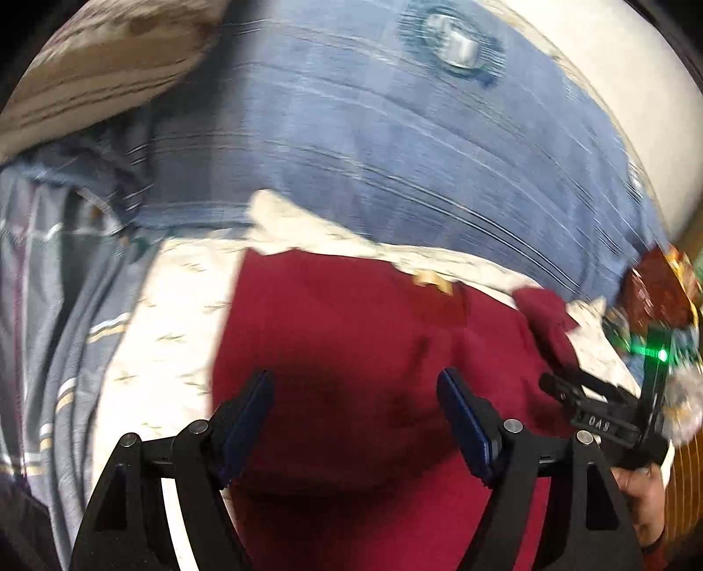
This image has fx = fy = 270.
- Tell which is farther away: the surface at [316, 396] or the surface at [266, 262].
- The surface at [266, 262].
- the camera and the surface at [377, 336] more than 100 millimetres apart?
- Yes.
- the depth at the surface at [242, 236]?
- Approx. 271 millimetres.
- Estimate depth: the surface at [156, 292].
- Approx. 187 millimetres.
